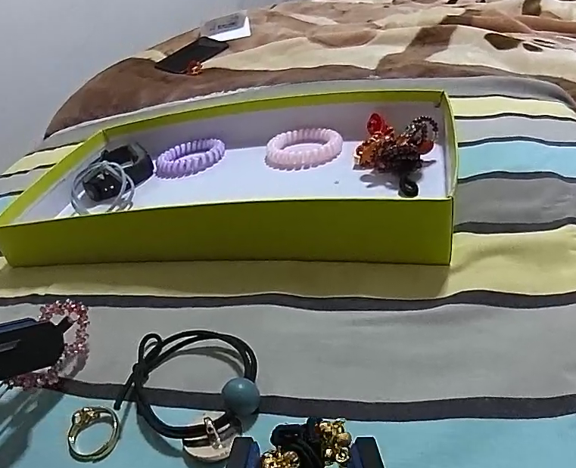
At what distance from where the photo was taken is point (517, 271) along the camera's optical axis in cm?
18.1

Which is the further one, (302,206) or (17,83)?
(17,83)

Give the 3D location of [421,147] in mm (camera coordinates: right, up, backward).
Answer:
(76, 52, -260)

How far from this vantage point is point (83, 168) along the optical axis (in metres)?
0.355

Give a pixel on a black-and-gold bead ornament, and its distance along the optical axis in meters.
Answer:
[307, 445], 0.114 meters

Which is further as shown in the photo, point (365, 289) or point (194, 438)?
point (365, 289)

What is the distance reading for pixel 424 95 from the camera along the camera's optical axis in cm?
29.7

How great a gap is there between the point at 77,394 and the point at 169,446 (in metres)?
0.056

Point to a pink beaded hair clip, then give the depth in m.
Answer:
(81, 330), 0.192 m

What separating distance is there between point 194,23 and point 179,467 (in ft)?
6.791

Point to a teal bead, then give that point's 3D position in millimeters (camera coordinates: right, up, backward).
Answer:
[241,397], at (-15, -53, -145)

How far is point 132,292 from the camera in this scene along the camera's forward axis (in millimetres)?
221

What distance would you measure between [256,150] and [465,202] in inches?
6.25

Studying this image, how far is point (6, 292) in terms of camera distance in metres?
0.254

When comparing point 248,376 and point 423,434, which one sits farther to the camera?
point 248,376

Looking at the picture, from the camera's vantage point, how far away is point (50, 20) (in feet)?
4.597

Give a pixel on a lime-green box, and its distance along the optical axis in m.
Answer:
(228,237), 0.216 m

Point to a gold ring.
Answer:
(93, 430)

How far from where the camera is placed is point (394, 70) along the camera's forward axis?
2.201 feet

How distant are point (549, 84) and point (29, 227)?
0.429m

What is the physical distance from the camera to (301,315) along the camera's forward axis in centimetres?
18.5

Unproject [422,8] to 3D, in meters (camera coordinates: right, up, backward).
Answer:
(0.336, 0.607, -1.086)
